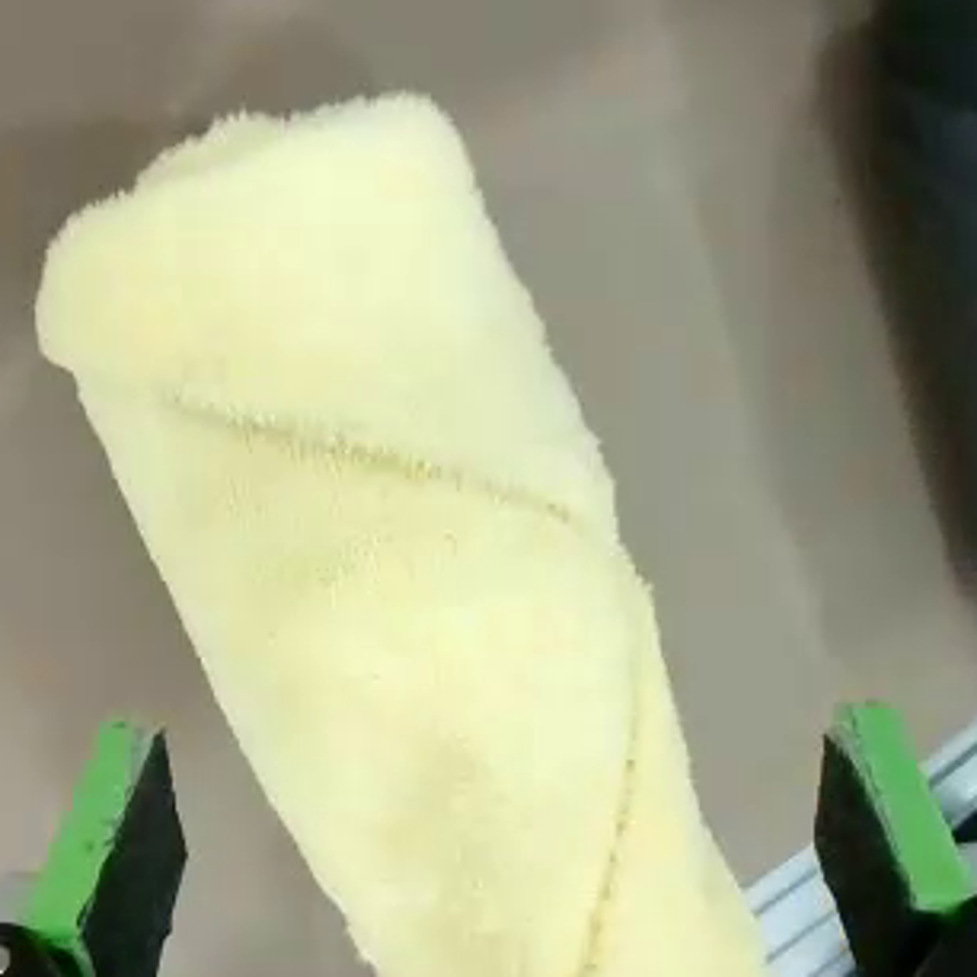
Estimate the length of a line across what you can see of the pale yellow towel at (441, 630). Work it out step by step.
Actual size ≈ 7.7 cm
Opposite edges: (234, 734), (622, 540)
Apparent size = √((622 - 234)² + (734 - 540)²) = 434 px
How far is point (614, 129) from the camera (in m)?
0.264
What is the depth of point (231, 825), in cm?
24.2
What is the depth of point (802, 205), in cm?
28.6
